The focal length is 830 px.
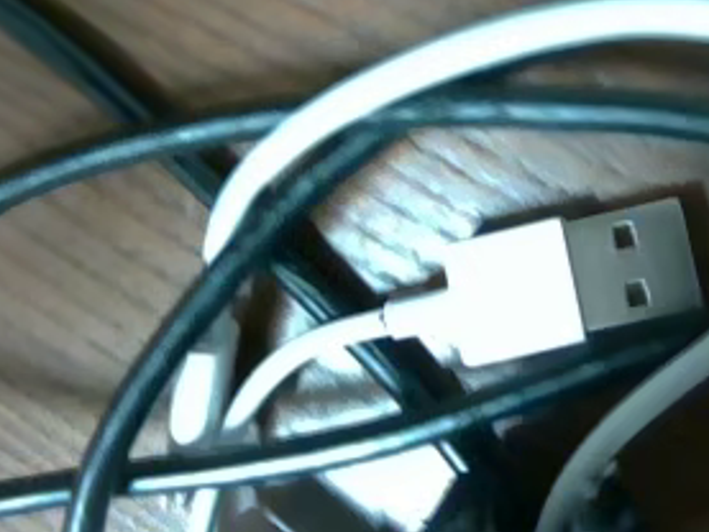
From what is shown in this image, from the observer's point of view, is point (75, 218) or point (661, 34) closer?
point (661, 34)

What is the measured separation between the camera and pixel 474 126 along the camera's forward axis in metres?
0.091

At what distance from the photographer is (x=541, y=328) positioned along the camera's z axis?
8.9 cm

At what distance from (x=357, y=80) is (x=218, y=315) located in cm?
3.3

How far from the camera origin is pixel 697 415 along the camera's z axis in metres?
0.091

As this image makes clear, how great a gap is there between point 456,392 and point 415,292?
1.3 centimetres

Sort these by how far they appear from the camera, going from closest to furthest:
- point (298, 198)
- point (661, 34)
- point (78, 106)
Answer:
point (661, 34)
point (298, 198)
point (78, 106)

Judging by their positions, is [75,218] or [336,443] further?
[75,218]

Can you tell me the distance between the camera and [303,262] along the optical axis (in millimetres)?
106

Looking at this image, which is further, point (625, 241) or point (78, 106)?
point (78, 106)

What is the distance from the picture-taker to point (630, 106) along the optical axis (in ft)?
0.268

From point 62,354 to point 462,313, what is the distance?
0.217 feet

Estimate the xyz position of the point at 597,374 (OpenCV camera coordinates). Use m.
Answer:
(0.026, 0.012, 0.087)

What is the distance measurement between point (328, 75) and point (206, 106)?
0.018 m

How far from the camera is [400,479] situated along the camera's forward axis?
0.107 m

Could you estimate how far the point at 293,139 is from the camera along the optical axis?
98 mm

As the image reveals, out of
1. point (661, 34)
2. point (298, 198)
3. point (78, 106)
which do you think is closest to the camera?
point (661, 34)

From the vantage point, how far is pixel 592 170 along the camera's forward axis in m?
0.092

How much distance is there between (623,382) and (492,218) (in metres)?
0.025

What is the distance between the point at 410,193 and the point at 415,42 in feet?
0.059

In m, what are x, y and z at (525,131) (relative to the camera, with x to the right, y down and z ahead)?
(0.020, -0.016, 0.095)

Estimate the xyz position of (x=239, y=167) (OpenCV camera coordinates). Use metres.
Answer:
(-0.013, -0.012, 0.103)

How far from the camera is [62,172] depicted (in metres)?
0.117
